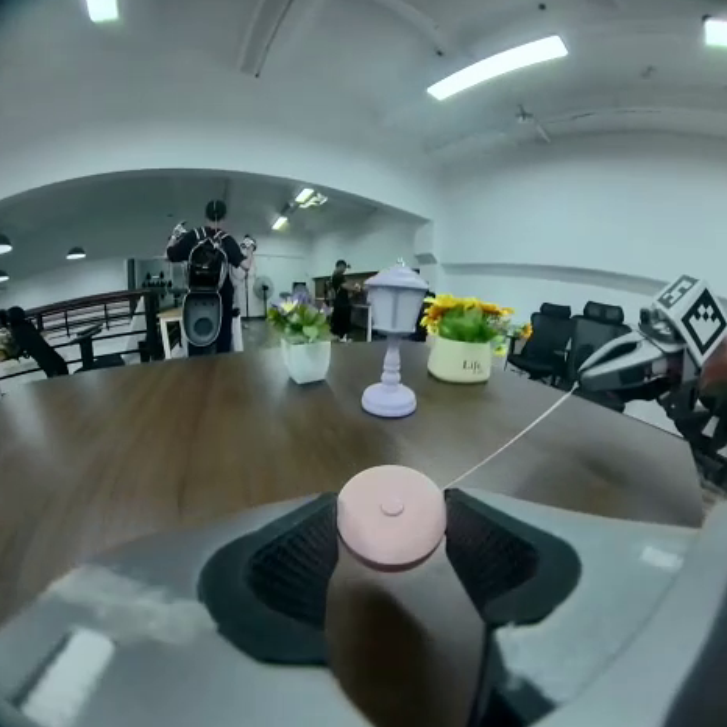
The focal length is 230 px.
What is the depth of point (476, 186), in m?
2.439
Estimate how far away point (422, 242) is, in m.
3.194
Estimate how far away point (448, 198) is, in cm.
280.5
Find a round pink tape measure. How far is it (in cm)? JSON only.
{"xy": [389, 509], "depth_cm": 8.8}
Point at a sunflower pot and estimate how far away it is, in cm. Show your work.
Location: (456, 362)
Edges: (430, 357), (490, 364)
Size in pixels = sqrt((490 - 430)^2 + (364 - 357)^2) = 60 px
Real size: about 11.7 cm
Depth = focal length * real size / size in pixels = 230 * 11.7 / 60 = 44.9 cm
